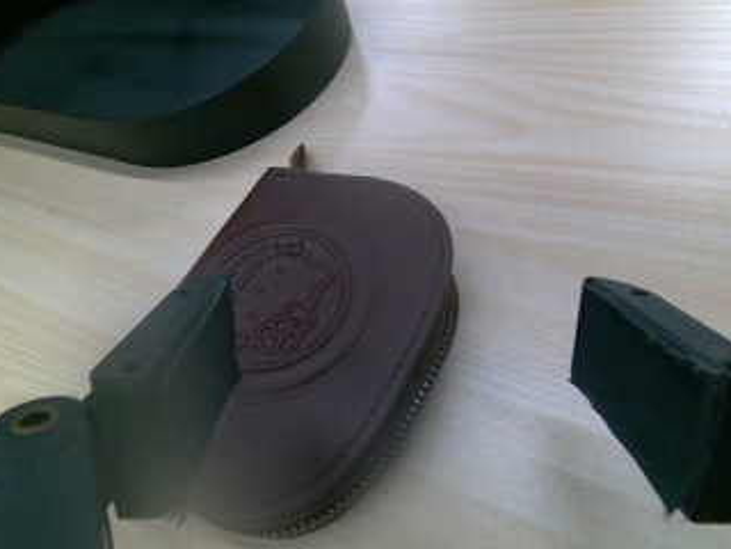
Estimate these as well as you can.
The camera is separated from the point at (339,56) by 23.9 centimeters.
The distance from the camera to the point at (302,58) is 21.7 centimeters.
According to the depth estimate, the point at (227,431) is 12.6 centimeters from the camera.
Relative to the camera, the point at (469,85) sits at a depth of 21.3 centimeters.
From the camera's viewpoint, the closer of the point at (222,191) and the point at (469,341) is the point at (469,341).
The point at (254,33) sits 27.4 centimeters from the camera.
